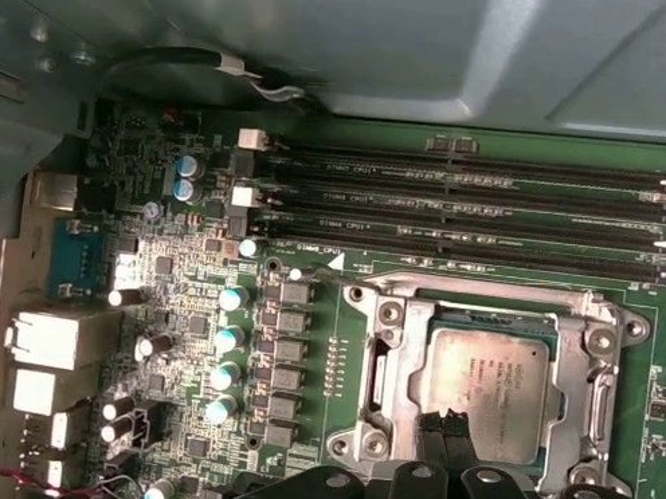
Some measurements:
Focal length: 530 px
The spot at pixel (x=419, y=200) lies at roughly 188 millimeters from the camera.
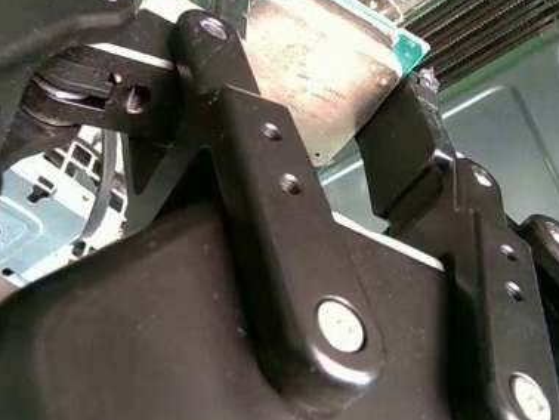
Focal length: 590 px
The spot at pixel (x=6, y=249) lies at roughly 237 millimeters from the camera.
